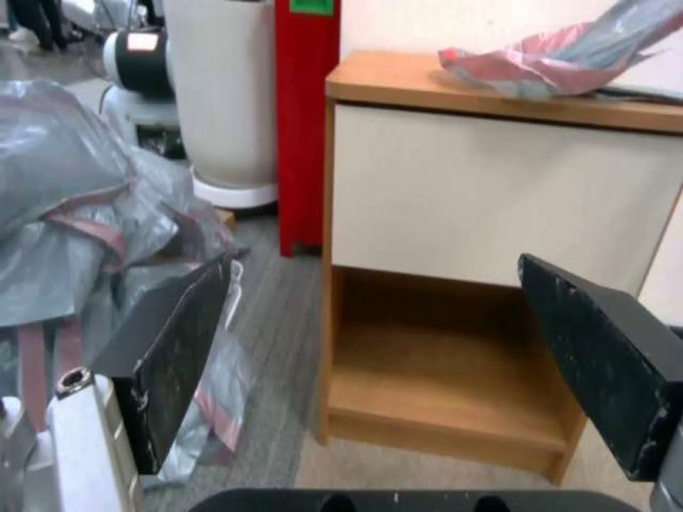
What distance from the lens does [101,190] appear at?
1.884 feet

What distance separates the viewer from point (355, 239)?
1.382 ft

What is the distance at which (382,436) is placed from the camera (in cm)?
58.5

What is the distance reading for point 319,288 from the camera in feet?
3.004

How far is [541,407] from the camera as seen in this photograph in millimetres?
581

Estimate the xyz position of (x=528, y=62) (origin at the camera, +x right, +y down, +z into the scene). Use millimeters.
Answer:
(170, -131, 317)

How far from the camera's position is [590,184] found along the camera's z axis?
0.364 meters

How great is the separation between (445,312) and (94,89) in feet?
9.326

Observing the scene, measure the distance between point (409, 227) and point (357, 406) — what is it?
26.5 centimetres

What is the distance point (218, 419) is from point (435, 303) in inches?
18.42

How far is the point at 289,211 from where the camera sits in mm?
982

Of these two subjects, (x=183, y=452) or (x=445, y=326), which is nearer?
(x=183, y=452)

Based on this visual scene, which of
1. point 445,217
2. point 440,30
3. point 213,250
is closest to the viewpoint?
point 445,217

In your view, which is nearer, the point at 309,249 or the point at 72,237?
the point at 72,237

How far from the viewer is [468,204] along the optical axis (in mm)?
387

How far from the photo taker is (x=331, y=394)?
0.576 metres

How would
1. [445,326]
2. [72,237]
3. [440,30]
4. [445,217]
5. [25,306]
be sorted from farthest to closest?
[445,326] > [440,30] > [72,237] > [25,306] > [445,217]

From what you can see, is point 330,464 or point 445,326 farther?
point 445,326

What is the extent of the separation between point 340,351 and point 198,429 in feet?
0.826

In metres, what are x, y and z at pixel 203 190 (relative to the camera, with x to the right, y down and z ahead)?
(-0.441, -0.152, 1.127)

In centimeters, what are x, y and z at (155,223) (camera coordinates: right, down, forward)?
(-37.2, -4.6, 70.4)

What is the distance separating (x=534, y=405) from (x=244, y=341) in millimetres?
566

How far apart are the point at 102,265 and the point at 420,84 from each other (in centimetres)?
52.5
